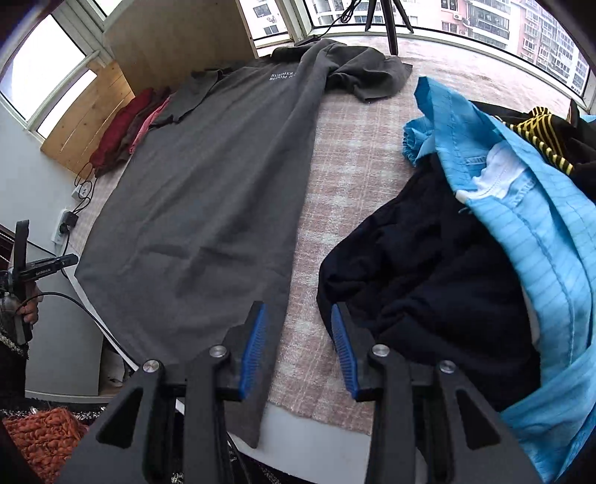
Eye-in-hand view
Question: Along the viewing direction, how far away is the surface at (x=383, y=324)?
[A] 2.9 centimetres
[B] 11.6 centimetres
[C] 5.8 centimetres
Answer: B

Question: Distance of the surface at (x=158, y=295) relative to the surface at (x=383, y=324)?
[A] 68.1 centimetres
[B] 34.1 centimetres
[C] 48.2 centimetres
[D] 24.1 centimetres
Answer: D

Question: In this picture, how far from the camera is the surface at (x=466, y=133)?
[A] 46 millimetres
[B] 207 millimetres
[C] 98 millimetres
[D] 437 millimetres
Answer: C

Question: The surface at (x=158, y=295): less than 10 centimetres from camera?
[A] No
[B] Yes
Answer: A

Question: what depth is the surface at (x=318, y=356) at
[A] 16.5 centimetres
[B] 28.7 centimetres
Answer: A

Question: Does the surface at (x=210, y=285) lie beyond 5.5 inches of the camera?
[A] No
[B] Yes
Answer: B

